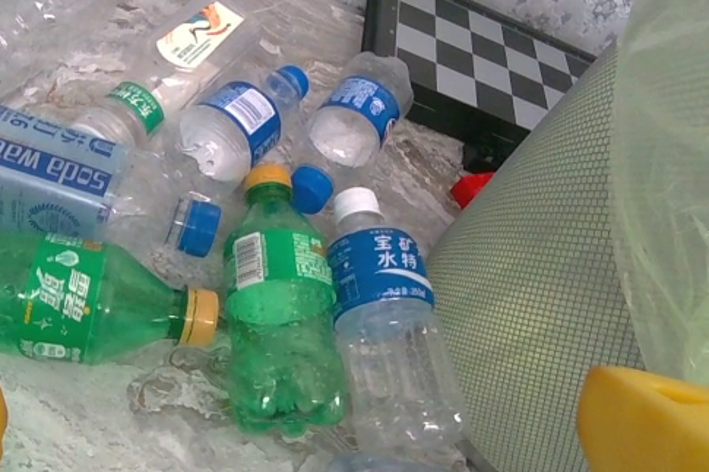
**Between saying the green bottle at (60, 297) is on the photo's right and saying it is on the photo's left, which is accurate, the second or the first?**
the second

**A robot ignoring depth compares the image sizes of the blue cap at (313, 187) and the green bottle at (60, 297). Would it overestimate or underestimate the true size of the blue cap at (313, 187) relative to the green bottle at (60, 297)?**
underestimate

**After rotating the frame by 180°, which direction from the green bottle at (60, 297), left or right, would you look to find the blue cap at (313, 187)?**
left

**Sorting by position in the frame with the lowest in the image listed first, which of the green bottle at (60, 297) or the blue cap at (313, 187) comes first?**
the green bottle

